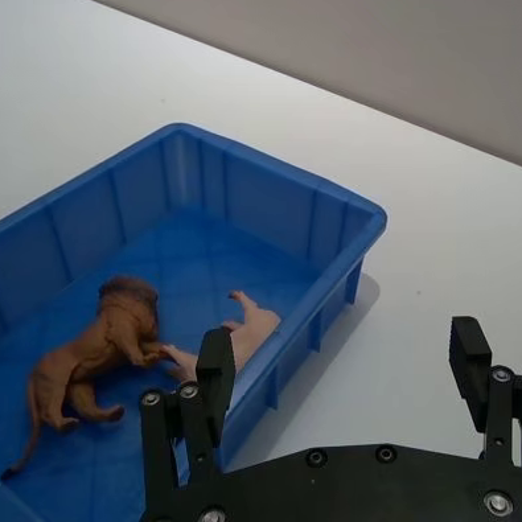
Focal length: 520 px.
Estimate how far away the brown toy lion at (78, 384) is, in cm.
27.3
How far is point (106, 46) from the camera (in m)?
0.65
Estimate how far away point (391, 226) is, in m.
0.43
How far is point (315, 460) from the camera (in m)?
0.11
